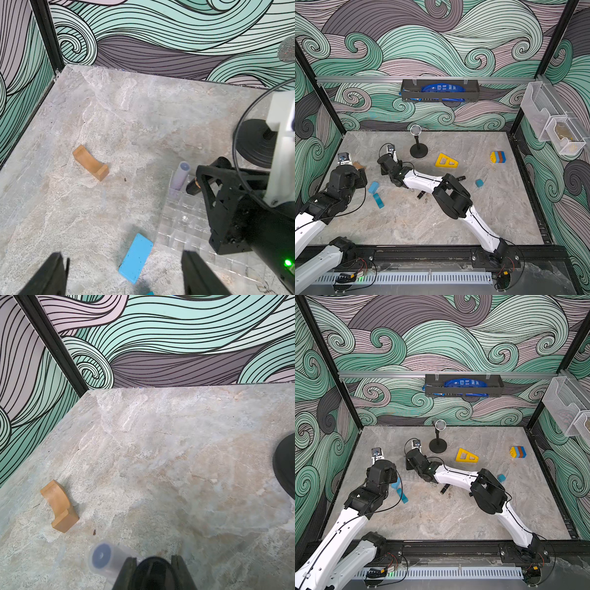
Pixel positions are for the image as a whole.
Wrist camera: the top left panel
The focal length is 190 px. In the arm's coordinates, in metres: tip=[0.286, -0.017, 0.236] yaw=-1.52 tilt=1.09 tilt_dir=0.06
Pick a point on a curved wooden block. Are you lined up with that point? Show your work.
Curved wooden block: pixel (90, 162)
Going straight down, the gripper lands at: (127, 287)
Error right in the picture ~ -0.069 m
Error up in the picture ~ 0.192 m
Picture right, in the arm's axes = (cos(yaw), sin(yaw)) = (cos(-1.52), sin(-1.52)) = (0.051, -0.999)
Picture up, in the arm's axes = (-sin(yaw), cos(yaw)) = (0.999, 0.051)
Move = error right * picture right + error up * picture up = -0.069 * (0.051, -0.999) + 0.192 * (0.999, 0.051) = (0.188, 0.079) m
Goal = tip + move = (0.286, -0.017) + (0.188, 0.079) = (0.474, 0.062) m
Distance to move = sqrt(0.188**2 + 0.079**2) = 0.204 m
Lined up (within 0.02 m)? 0.204 >= 0.02, so no
